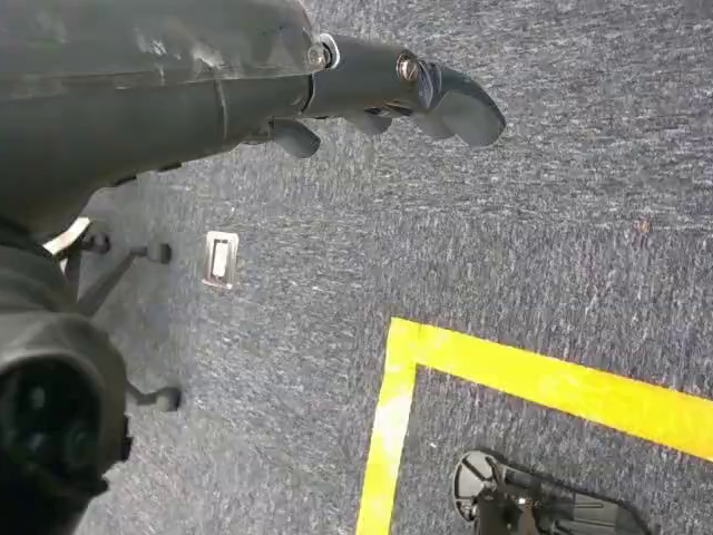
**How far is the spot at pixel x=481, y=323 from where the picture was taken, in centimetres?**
about 53.4 centimetres

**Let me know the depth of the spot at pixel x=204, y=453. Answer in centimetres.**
about 88.2 centimetres

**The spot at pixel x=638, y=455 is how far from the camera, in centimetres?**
about 42.1 centimetres

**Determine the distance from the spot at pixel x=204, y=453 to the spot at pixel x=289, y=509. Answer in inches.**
about 9.1 inches

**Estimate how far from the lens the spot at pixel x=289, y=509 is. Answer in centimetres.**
about 73.4 centimetres

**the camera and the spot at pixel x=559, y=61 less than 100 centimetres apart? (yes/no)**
yes

